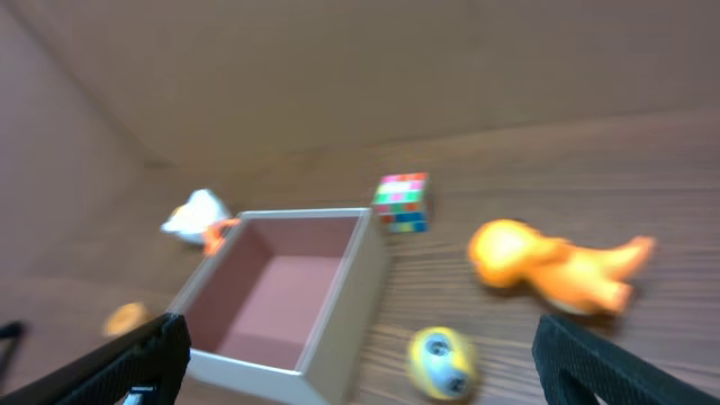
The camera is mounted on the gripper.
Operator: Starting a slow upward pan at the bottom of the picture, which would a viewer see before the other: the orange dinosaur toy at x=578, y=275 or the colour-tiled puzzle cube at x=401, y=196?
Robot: The orange dinosaur toy
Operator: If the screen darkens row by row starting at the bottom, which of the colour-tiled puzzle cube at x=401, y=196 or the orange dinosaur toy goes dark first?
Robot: The orange dinosaur toy
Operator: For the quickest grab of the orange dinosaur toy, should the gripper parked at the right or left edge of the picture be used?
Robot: Right
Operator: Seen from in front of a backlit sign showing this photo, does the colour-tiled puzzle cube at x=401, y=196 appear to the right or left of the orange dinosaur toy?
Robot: Left
